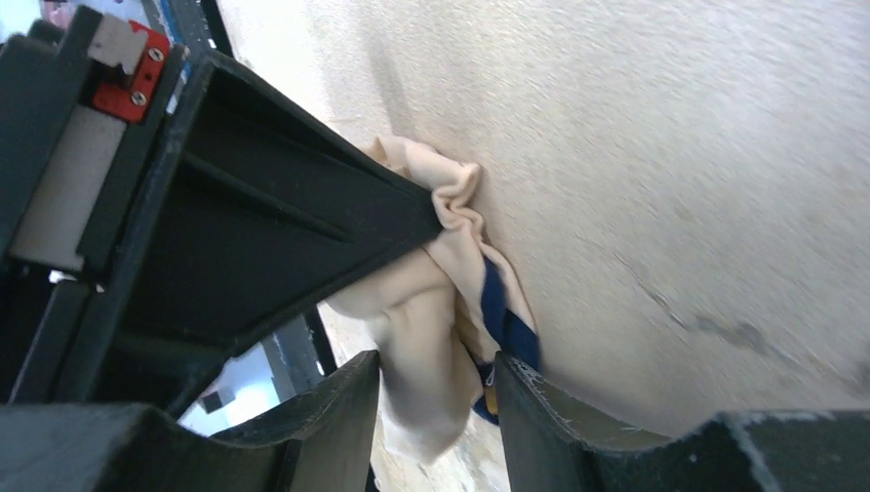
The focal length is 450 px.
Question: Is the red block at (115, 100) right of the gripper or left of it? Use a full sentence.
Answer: The red block at (115, 100) lies to the gripper's left.

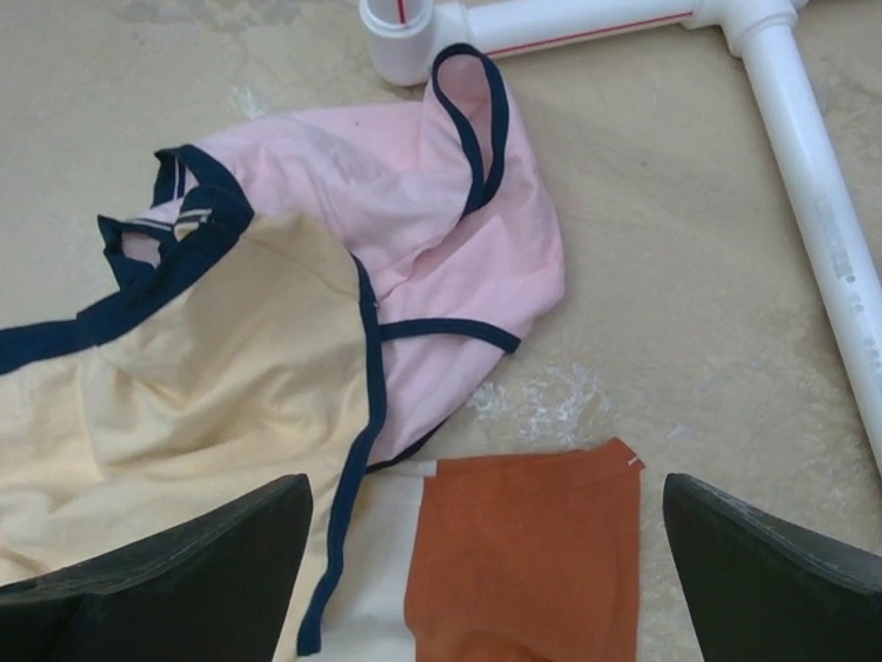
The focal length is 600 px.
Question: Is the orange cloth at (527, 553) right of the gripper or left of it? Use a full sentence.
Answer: The orange cloth at (527, 553) lies to the gripper's right.

